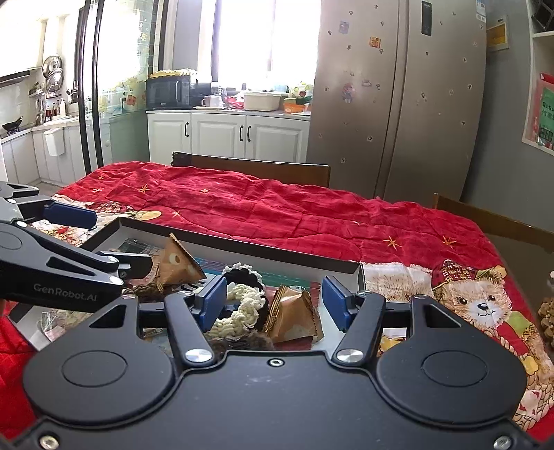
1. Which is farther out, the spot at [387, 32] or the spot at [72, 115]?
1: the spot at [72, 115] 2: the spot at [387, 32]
1
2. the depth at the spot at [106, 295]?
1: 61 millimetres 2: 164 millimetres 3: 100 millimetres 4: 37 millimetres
3
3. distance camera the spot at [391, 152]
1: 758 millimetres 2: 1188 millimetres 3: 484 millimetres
2
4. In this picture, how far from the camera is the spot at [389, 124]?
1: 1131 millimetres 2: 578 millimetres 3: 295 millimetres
1
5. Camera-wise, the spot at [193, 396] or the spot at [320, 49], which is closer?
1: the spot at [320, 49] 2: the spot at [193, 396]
2
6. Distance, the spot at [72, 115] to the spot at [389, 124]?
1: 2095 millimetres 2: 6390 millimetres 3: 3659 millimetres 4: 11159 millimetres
3
